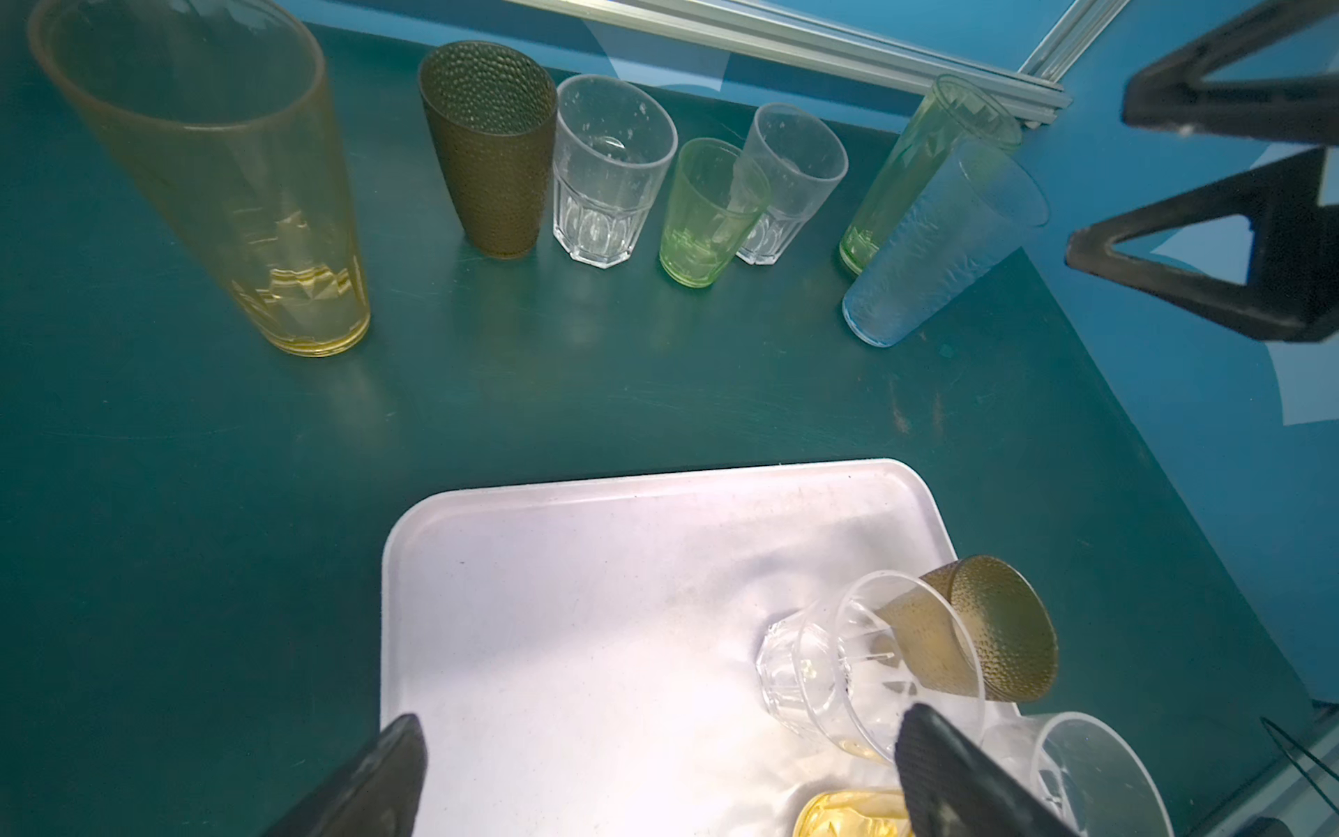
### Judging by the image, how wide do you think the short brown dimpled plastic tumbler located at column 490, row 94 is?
Measured across, the short brown dimpled plastic tumbler located at column 490, row 94 comes to 69 millimetres.

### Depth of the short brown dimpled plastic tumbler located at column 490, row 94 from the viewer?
The distance between the lens and the short brown dimpled plastic tumbler located at column 490, row 94 is 297 millimetres.

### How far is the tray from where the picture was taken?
From where the picture was taken, the tray is about 267 millimetres away.

